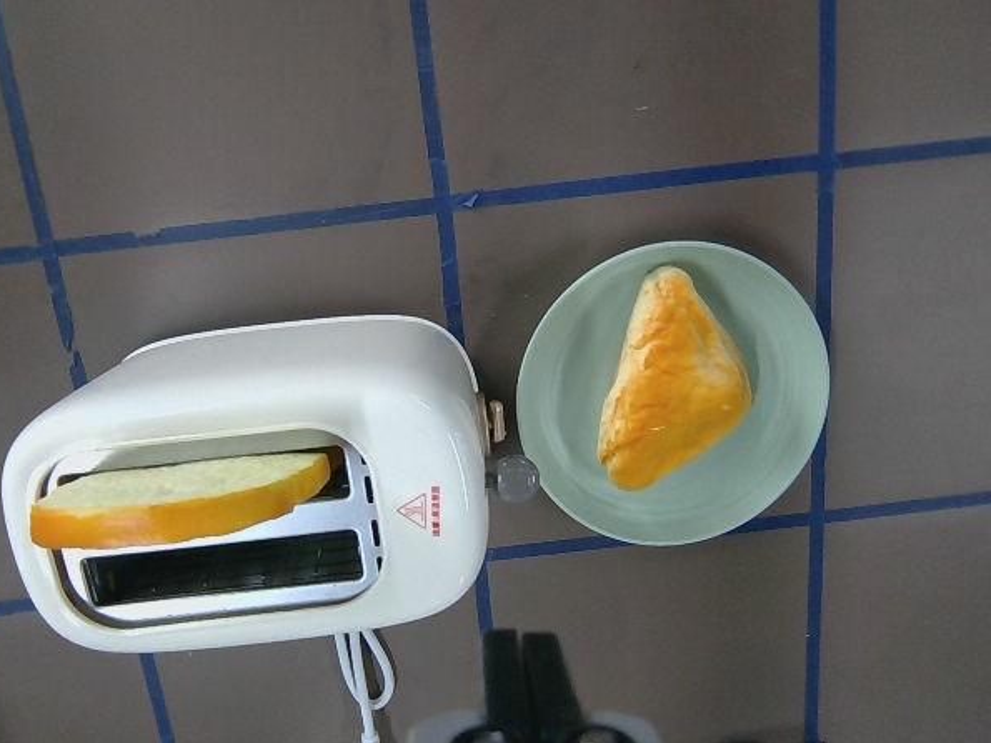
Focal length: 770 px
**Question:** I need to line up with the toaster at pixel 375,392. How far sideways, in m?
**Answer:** 0.051 m left

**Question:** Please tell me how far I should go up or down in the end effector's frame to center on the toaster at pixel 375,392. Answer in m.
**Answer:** 0.045 m up

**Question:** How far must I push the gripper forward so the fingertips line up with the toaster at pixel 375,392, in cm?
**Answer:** 18.9 cm

